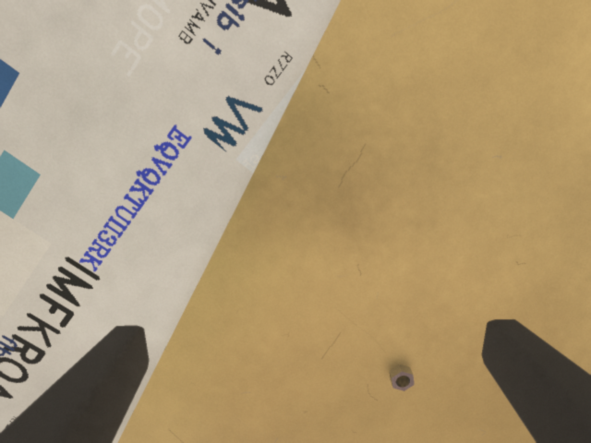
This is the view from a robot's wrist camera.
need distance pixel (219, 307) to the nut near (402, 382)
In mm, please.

Just about 89 mm.

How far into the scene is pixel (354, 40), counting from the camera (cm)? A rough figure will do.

14 cm, roughly.

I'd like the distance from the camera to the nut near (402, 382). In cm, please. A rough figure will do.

Around 18 cm.

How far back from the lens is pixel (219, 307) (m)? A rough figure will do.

Depth: 0.17 m.

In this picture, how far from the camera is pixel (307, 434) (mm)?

Approximately 192 mm.

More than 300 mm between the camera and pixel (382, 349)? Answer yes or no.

no

